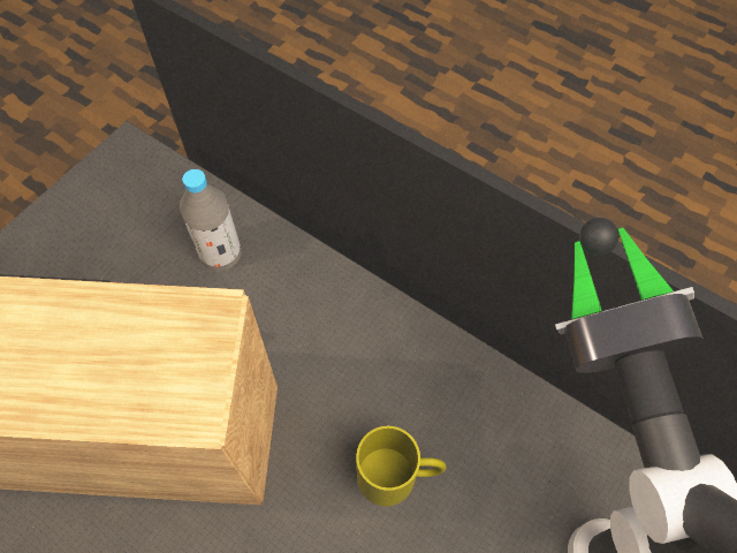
Q: Looking at this photo, what's the depth of the mug located at (390, 466) in inches? Just the number.
A: 36.6
Q: Figure out the depth difference between point (582, 550) and the closer ball located at (599, 236)
Answer in inches. Just the number.
A: 6.1
Q: Let me know whether point (362, 462) is farther from the camera than 20 inches.
A: yes
Q: For point (568, 168) and the bottle located at (209, 222), whose distance to the camera is larger?
A: point (568, 168)
